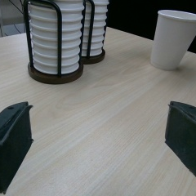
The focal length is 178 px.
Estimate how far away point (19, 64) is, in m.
0.357
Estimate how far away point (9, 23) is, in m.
1.556
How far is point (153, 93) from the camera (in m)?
0.312
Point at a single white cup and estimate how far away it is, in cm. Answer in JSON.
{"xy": [175, 38], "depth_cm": 34.3}
